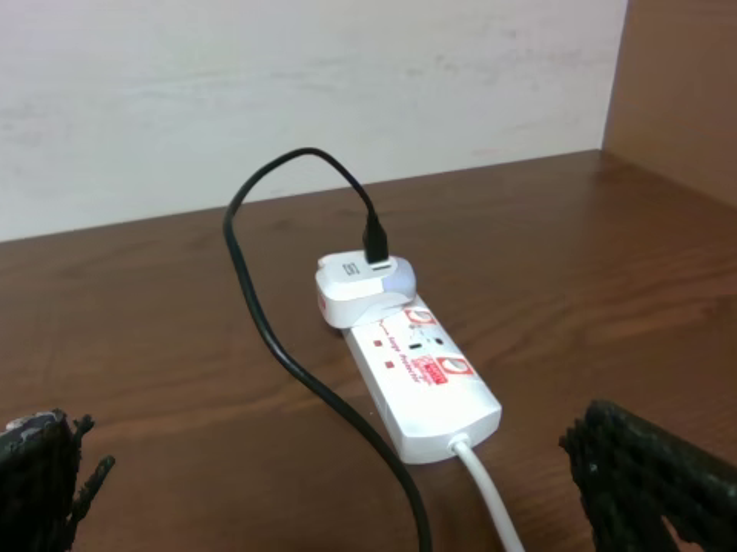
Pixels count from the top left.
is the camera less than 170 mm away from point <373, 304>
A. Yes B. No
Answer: B
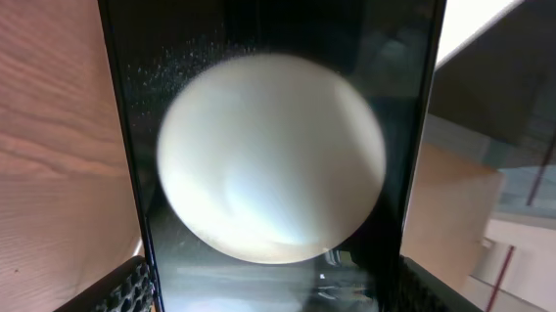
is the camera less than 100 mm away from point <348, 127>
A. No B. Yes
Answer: B
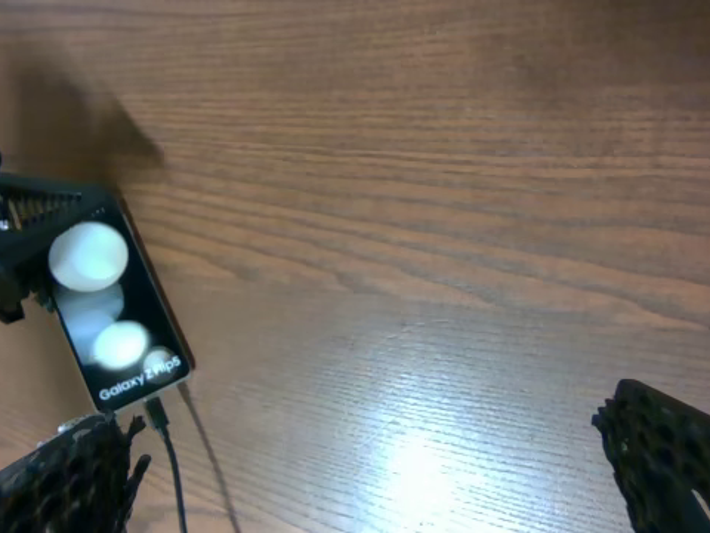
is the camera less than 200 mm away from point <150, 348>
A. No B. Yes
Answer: A
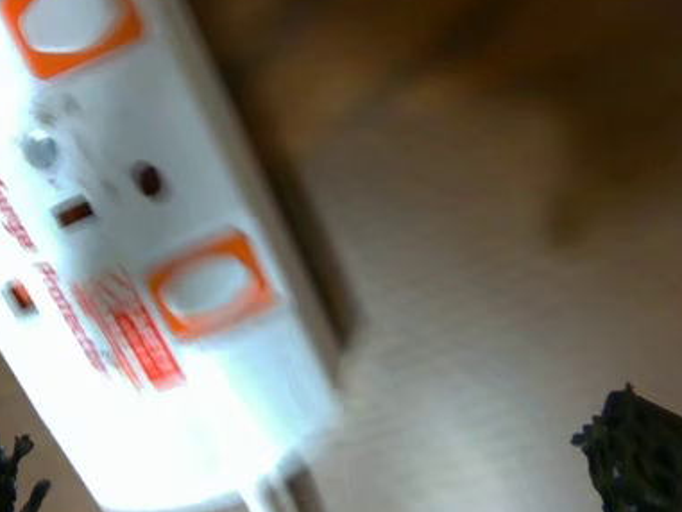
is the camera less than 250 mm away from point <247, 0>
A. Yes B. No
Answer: A
